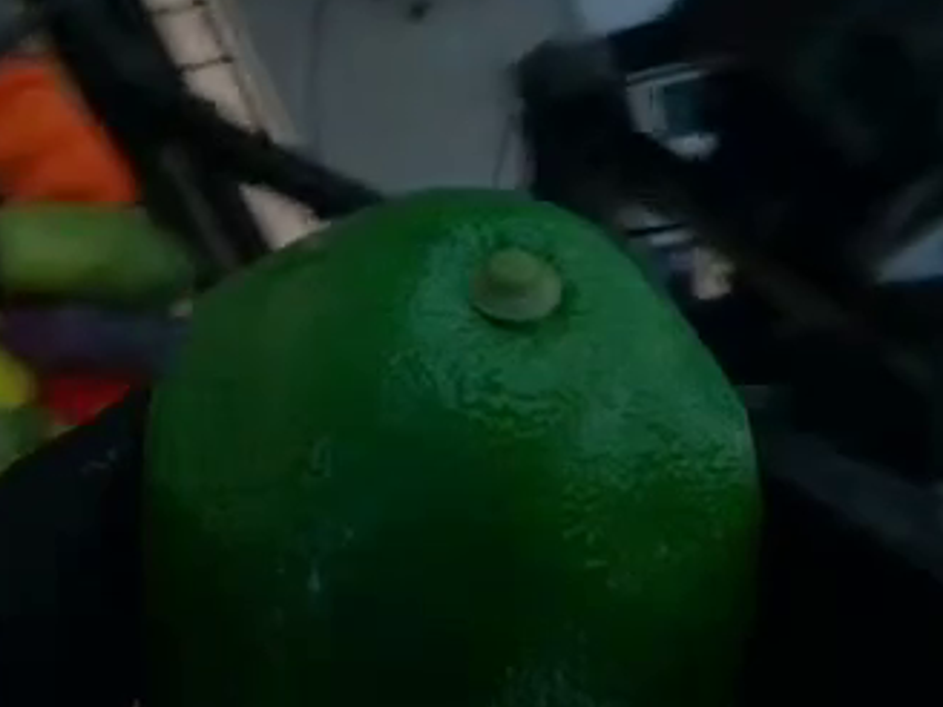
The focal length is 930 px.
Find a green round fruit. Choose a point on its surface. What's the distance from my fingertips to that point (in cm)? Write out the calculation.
Where the fingertips would meet: pixel (423, 431), depth ≈ 11.0 cm
Green round fruit: pixel (455, 472), depth ≈ 7.2 cm
Forward = object depth - fingertip depth = 7.2 - 11.0 = -3.8 cm
Right of the fingertips ≈ -0.1 cm
Down from the fingertips ≈ -0.3 cm
Distance = √(forward² + right² + down²) = √((-3.8)² + (-0.1)² + (-0.3)²) = 3.8 cm
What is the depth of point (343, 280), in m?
0.080
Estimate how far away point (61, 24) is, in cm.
46.5
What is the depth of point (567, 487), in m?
0.071
